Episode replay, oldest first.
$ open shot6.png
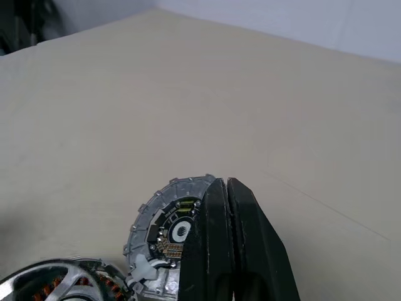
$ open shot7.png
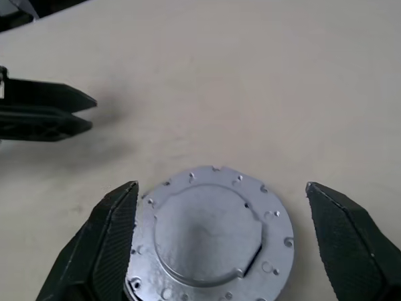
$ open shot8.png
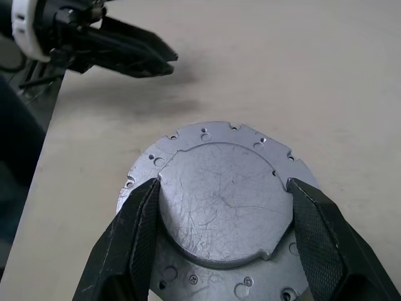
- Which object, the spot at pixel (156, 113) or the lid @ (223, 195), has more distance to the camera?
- the spot at pixel (156, 113)
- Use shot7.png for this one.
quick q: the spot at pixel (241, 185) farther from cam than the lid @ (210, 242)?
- yes
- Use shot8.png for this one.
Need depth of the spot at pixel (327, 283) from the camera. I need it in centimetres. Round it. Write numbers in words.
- seven centimetres
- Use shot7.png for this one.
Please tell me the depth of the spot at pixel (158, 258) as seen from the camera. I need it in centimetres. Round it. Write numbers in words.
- twelve centimetres
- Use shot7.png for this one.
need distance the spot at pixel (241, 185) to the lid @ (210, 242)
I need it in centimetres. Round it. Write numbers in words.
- four centimetres
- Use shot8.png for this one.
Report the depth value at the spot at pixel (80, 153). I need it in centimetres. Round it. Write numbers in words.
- twenty centimetres
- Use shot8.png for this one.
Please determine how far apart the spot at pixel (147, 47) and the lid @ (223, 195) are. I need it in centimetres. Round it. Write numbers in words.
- thirteen centimetres
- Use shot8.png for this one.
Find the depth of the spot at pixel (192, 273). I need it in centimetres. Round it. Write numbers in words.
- eight centimetres
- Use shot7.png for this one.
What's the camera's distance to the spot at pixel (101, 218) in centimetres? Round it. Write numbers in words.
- seven centimetres
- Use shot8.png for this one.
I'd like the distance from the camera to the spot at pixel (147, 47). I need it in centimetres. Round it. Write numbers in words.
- eighteen centimetres
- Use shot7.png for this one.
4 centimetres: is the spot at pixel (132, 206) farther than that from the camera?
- yes
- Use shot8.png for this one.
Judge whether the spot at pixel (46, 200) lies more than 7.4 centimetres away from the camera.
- yes
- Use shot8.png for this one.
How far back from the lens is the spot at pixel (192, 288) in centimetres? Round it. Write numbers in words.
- eight centimetres
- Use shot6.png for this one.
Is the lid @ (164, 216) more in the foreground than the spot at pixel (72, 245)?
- yes
